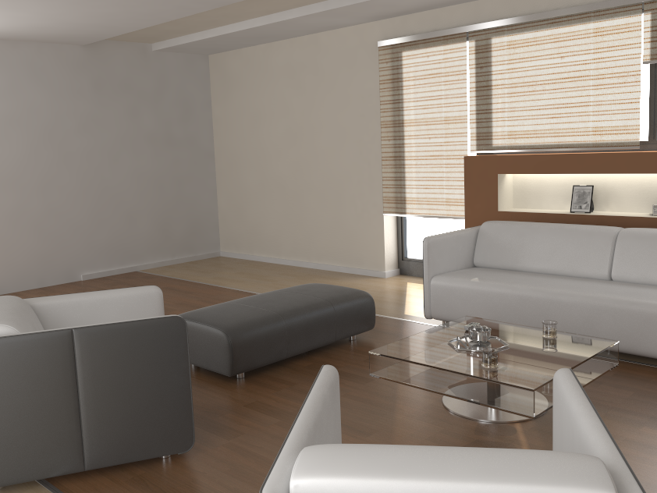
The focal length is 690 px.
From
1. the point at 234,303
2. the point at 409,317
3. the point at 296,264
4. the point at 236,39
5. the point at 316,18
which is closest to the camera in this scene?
the point at 234,303

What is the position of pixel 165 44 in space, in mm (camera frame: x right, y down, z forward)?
(-1840, -2270, 7715)

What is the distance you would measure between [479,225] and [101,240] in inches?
168

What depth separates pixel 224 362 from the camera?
397 centimetres

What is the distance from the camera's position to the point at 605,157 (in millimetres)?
5212

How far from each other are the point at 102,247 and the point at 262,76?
8.66 feet

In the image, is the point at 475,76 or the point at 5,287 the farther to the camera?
the point at 5,287

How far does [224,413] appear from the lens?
3561 mm

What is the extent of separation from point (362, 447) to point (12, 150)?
252 inches

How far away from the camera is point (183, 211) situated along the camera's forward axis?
8384mm

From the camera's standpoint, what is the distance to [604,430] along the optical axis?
1.64 metres

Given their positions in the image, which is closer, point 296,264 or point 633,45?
point 633,45

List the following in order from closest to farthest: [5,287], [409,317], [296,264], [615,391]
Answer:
[615,391] → [409,317] → [5,287] → [296,264]

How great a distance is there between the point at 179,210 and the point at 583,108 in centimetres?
484

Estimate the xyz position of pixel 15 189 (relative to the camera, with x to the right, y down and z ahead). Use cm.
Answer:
(-315, -58, 690)

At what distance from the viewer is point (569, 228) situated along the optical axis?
194 inches

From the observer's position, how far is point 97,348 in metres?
2.82

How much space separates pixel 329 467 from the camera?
4.62 feet

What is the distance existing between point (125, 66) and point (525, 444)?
6.26 metres

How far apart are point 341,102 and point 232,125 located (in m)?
1.80

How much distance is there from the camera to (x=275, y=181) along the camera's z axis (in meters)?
7.93

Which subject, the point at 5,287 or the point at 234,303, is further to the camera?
the point at 5,287

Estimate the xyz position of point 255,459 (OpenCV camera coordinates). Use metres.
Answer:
(-0.32, 0.93, 3.03)
